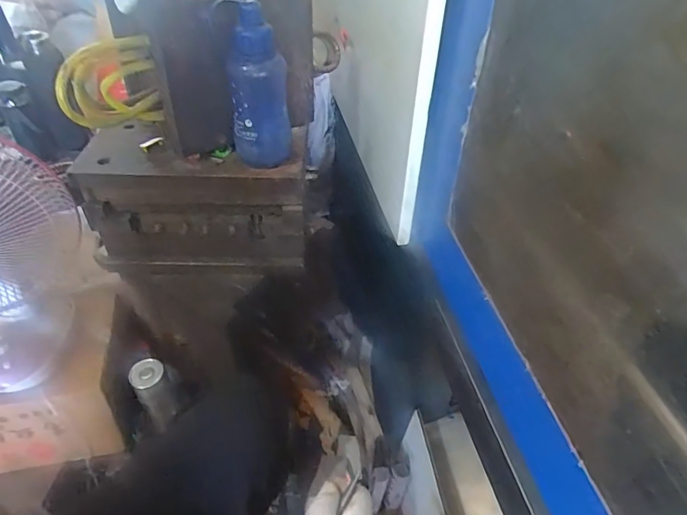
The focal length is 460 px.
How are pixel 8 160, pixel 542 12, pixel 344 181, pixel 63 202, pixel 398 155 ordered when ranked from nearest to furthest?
pixel 542 12 < pixel 8 160 < pixel 63 202 < pixel 398 155 < pixel 344 181

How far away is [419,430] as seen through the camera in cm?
100.8

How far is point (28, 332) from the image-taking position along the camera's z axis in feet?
3.173

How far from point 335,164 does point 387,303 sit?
23.42 inches

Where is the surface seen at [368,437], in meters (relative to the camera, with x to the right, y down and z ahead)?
(0.064, 0.453, 1.174)

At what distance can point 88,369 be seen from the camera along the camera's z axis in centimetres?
96.8

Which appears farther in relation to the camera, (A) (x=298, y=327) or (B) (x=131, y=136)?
(A) (x=298, y=327)

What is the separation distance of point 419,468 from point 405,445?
5.6 cm

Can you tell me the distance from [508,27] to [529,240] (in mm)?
218

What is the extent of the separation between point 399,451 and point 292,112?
76.8cm

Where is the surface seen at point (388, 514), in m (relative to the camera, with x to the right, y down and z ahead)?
(0.116, 0.669, 1.209)

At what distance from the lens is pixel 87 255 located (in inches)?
51.08

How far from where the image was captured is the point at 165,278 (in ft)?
3.112

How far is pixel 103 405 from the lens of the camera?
937 millimetres

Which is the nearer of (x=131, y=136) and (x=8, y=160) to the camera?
(x=8, y=160)

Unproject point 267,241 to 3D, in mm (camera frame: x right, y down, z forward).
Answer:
(-148, -31, 898)

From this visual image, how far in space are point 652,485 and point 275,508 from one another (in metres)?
0.864

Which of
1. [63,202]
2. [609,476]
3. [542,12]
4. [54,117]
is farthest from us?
[54,117]

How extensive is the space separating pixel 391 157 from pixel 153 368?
663 millimetres

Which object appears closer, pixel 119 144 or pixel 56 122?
pixel 119 144

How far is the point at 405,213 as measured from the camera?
77.2cm

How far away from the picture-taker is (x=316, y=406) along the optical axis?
1486 mm

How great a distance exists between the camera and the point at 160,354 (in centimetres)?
105.9
